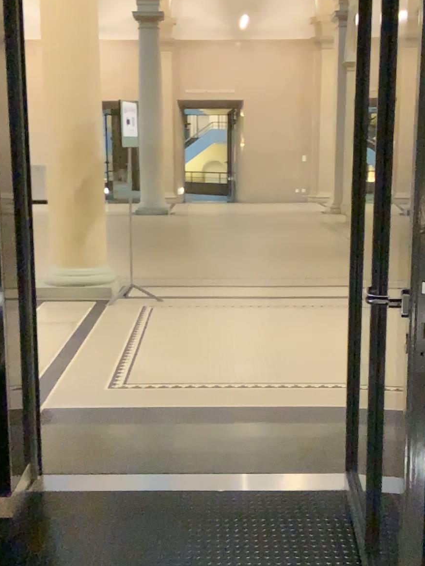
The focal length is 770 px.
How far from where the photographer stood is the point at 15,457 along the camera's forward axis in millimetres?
2993

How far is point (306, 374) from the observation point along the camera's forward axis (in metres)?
4.60

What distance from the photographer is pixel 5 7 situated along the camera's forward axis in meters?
2.96

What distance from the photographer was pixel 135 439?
3.76 metres

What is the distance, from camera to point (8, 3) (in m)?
2.98

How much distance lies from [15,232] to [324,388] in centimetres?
206

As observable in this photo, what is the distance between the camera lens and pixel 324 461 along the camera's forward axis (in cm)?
348

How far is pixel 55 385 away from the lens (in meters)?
4.49

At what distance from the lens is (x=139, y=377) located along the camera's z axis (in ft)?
15.2

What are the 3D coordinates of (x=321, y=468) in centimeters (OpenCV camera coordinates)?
(48, 81, 340)

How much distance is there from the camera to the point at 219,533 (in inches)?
113

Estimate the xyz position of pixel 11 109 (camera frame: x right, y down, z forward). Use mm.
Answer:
(-797, -692, 3070)

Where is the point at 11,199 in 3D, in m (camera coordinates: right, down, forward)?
(-0.81, -0.34, 3.12)
